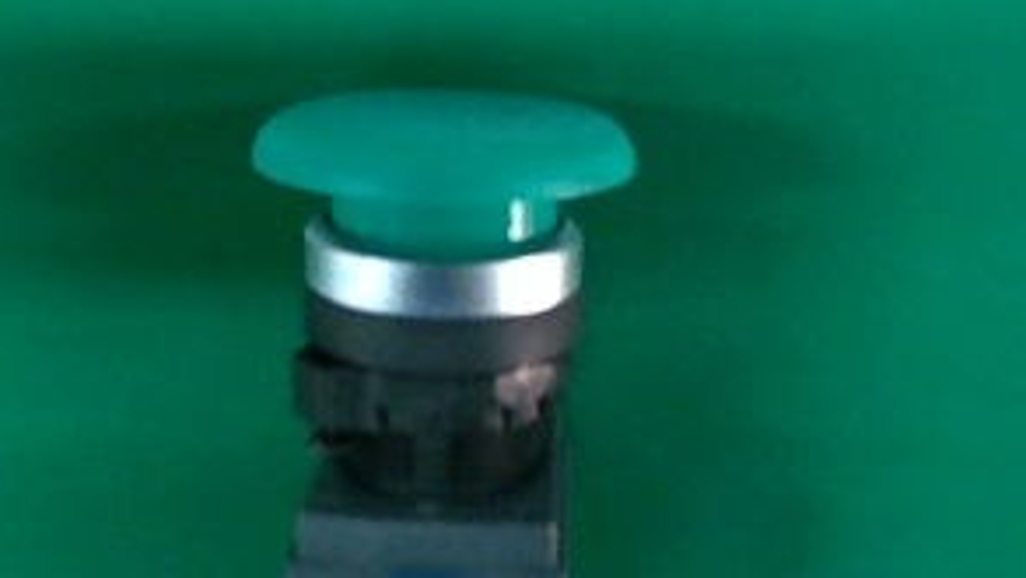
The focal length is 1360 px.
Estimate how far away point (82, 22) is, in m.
0.15
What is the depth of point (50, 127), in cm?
15.3
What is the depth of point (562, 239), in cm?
13.5
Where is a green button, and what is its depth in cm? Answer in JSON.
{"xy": [435, 173], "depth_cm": 12.7}
